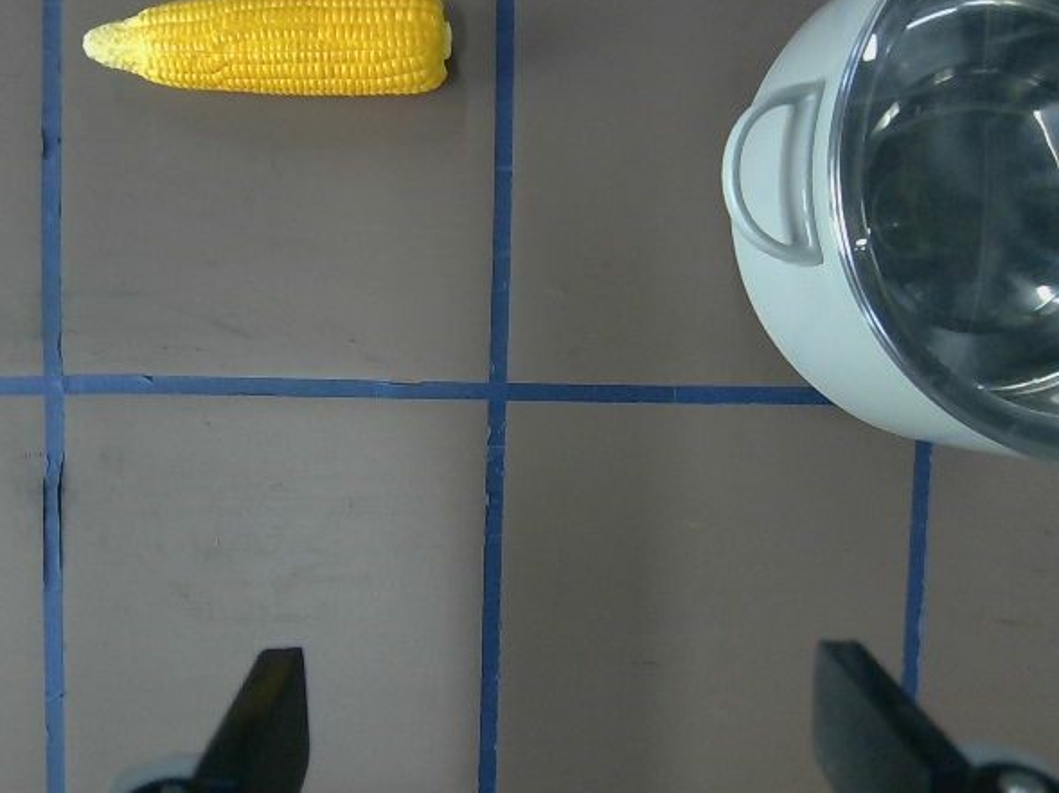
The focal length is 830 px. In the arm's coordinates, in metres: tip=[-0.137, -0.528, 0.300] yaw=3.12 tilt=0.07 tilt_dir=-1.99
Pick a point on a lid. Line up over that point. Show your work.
Lid: pixel (944, 137)
Going straight down, the gripper lands at: (497, 446)
Offset right in the image ~ 0.218 m
Offset up in the image ~ 0.155 m
Image right, in the arm's axes = (cos(yaw), sin(yaw)) = (cos(3.12), sin(3.12)) = (-1.000, 0.022)
Image up, in the arm's axes = (-sin(yaw), cos(yaw)) = (-0.022, -1.000)
Move = offset right * image right + offset up * image up = 0.218 * (-1.000, 0.022) + 0.155 * (-0.022, -1.000) = (-0.221, -0.150) m
Target = tip + move = (-0.137, -0.528) + (-0.221, -0.150) = (-0.358, -0.678) m
Distance to move = sqrt((-0.221)**2 + (-0.150)**2) = 0.267 m
Lined up before the move (within 0.02 m)? 0.267 >= 0.02, so no
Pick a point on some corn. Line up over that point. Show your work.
Corn: pixel (322, 38)
Going straight down, the gripper lands at: (497, 446)
Offset right in the image ~ -0.083 m
Offset up in the image ~ 0.205 m
Image right, in the arm's axes = (cos(yaw), sin(yaw)) = (cos(3.12), sin(3.12)) = (-1.000, 0.022)
Image up, in the arm's axes = (-sin(yaw), cos(yaw)) = (-0.022, -1.000)
Move = offset right * image right + offset up * image up = -0.083 * (-1.000, 0.022) + 0.205 * (-0.022, -1.000) = (0.078, -0.207) m
Target = tip + move = (-0.137, -0.528) + (0.078, -0.207) = (-0.059, -0.735) m
Distance to move = sqrt(0.078**2 + (-0.207)**2) = 0.221 m
Lined up before the move (within 0.02 m)? 0.221 >= 0.02, so no
